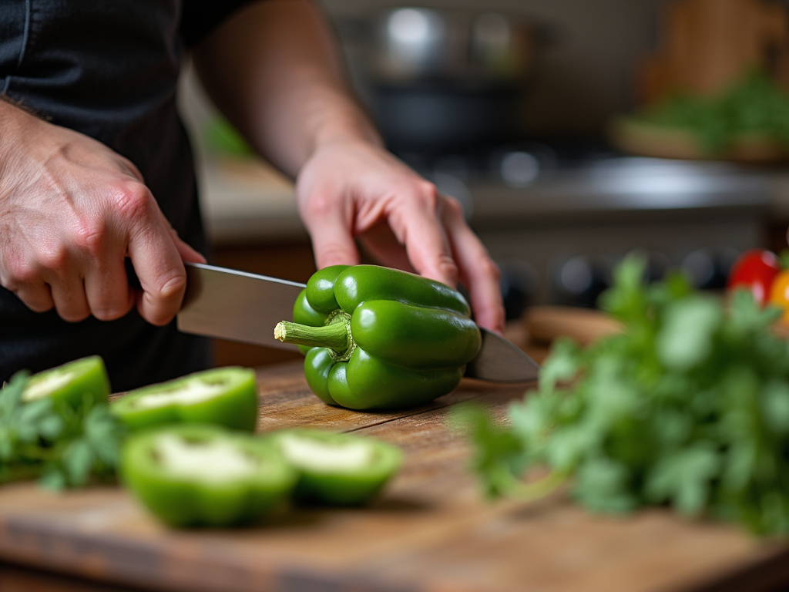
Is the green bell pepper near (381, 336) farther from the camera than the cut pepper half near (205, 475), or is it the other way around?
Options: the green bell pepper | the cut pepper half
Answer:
the green bell pepper
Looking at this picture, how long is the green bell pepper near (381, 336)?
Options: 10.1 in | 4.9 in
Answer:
4.9 in
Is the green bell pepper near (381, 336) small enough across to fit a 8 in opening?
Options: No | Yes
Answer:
Yes
